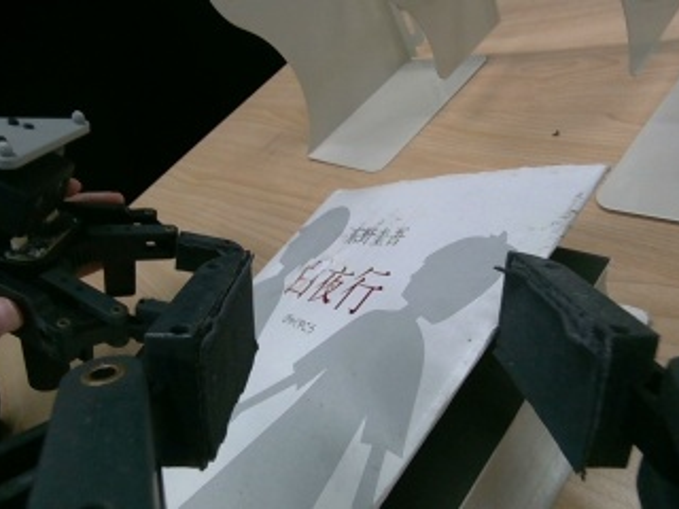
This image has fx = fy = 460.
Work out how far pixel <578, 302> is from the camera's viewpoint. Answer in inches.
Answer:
Approximately 2.8 inches.
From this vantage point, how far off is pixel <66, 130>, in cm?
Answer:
Approximately 22.4 centimetres.
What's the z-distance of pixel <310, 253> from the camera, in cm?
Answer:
Approximately 21.0 centimetres.
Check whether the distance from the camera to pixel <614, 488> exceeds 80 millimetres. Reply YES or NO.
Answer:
YES.
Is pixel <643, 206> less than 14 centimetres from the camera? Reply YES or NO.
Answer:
NO.
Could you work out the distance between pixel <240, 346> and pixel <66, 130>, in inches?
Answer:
Approximately 7.8 inches.
